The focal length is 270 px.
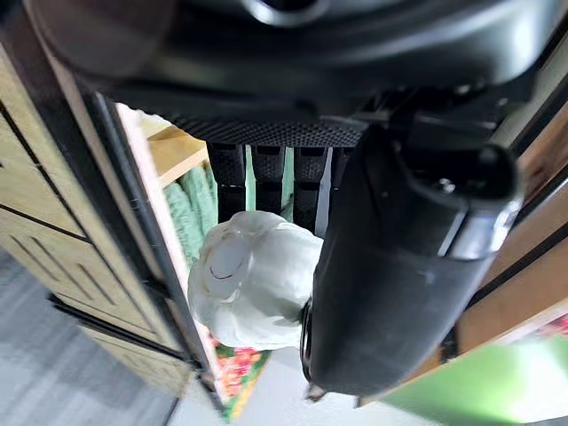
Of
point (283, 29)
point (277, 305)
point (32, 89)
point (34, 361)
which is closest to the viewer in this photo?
point (283, 29)

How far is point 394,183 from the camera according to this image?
0.05 meters

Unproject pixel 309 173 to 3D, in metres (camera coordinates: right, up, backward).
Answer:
(0.006, 0.026, -0.141)

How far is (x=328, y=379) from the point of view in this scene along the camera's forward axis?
0.275 feet

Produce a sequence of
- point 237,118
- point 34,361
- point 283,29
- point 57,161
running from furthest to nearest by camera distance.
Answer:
1. point 34,361
2. point 57,161
3. point 237,118
4. point 283,29

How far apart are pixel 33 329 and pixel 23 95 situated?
1.06 meters

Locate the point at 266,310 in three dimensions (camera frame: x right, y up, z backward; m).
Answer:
(-0.011, -0.030, -0.094)

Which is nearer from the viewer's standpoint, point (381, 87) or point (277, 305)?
point (381, 87)

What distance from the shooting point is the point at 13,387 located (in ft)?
2.86

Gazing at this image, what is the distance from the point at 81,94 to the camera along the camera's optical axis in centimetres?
21.0

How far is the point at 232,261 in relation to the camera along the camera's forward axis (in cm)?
9.6

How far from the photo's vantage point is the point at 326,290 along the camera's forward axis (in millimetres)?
69

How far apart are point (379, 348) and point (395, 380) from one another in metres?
0.02

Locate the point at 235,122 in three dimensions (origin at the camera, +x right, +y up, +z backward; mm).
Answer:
(-16, 26, -69)

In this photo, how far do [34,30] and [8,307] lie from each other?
1022mm

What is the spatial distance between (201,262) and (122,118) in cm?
21.4

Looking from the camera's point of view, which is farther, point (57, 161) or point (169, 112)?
point (57, 161)

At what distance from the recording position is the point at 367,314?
0.206 ft

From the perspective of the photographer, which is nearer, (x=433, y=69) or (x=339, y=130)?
(x=433, y=69)

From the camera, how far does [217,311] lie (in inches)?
3.90

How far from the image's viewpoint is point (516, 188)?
0.149ft

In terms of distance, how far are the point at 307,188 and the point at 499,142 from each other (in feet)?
1.41

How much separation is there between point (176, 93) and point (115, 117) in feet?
0.77
